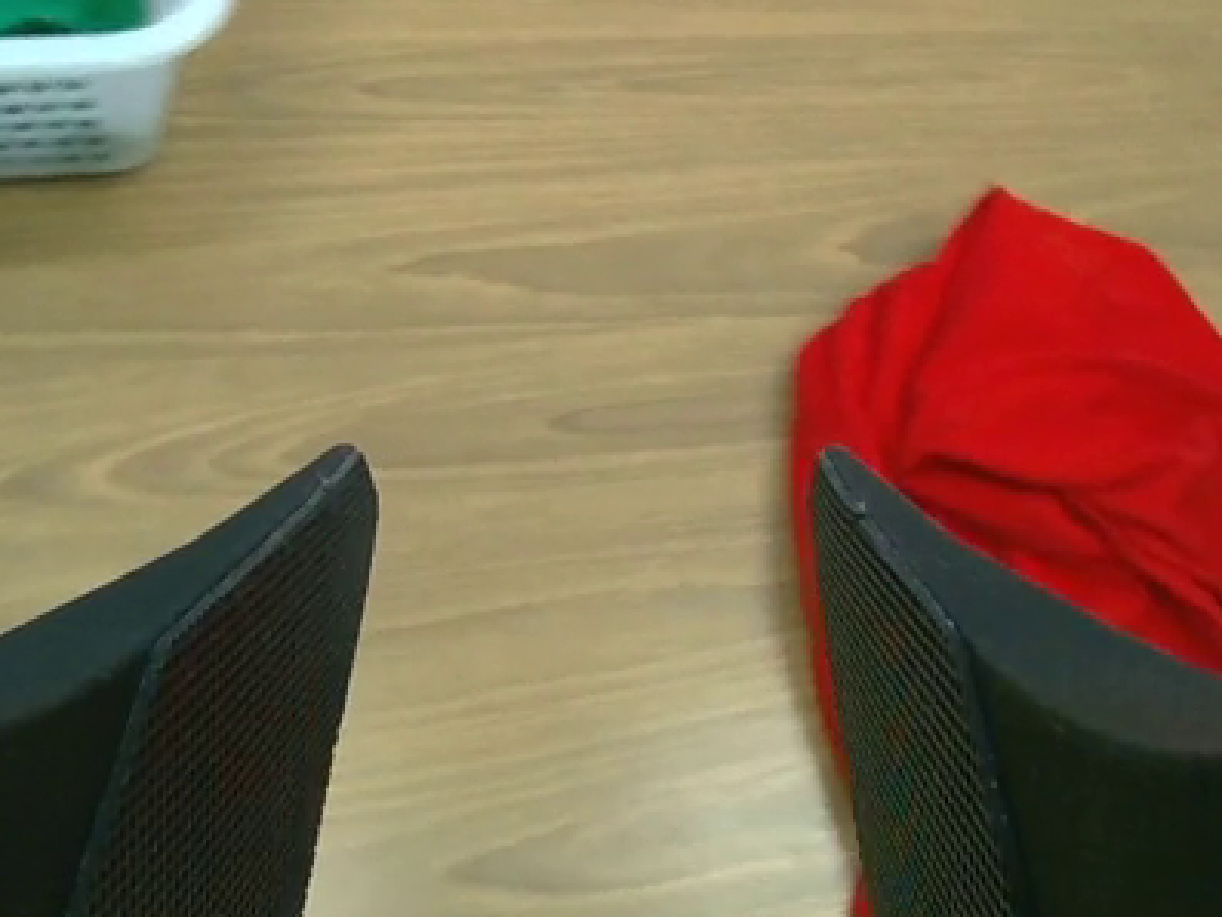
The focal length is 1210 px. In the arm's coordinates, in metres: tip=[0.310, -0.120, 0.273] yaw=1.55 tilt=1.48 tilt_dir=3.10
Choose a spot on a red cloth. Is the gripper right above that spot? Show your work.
Red cloth: at (1035, 380)
Spot straight below the gripper: (446, 871)
Gap right in the image: about 0.201 m
Gap up in the image: about 0.167 m
Image right, in the arm's axes = (cos(yaw), sin(yaw)) = (cos(1.55), sin(1.55)) = (0.021, 1.000)
Image up, in the arm's axes = (-sin(yaw), cos(yaw)) = (-1.000, 0.021)
Move = gap right * image right + gap up * image up = 0.201 * (0.021, 1.000) + 0.167 * (-1.000, 0.021) = (-0.163, 0.205) m
Goal = tip + move = (0.310, -0.120) + (-0.163, 0.205) = (0.147, 0.085) m
Distance to move = sqrt((-0.163)^2 + 0.205^2) = 0.262 m
Lined up (within 0.02 m)? 0.262 >= 0.02, so no
